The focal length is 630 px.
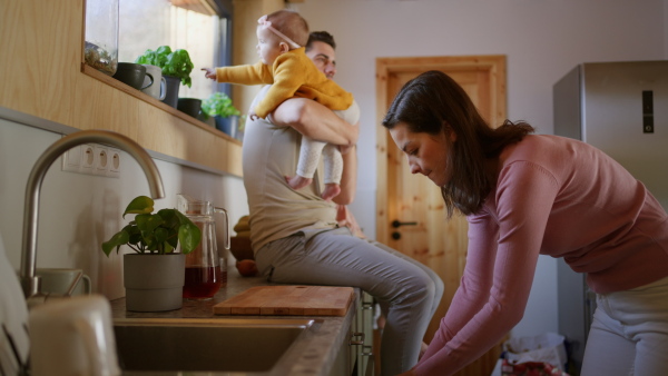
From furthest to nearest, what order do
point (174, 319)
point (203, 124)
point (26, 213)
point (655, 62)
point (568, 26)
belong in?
point (568, 26)
point (655, 62)
point (203, 124)
point (174, 319)
point (26, 213)

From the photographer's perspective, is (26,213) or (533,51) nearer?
(26,213)

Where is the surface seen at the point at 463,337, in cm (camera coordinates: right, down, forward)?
(24, 28, 118)

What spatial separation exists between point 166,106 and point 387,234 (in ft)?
8.02

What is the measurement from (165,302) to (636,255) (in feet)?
3.30

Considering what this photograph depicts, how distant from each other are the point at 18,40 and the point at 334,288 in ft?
2.92

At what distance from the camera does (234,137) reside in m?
2.67

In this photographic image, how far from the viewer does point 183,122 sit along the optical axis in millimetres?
1832

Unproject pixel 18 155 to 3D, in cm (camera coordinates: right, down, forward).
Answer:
(-55, -6, 109)

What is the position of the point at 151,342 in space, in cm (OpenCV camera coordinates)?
(-33, 28, 112)

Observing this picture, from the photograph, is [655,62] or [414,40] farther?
[414,40]

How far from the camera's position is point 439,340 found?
4.73 ft

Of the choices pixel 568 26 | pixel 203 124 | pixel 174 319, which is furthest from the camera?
pixel 568 26

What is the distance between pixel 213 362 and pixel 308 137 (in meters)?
0.91

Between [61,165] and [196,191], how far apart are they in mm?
903

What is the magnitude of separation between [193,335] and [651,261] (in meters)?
0.97

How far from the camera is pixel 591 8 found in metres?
3.89

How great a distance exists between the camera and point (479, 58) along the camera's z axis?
391 cm

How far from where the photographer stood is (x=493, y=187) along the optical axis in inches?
53.5

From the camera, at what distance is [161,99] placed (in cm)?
180

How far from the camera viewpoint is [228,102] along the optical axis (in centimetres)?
257

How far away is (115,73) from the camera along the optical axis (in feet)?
5.02

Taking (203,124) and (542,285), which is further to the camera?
(542,285)
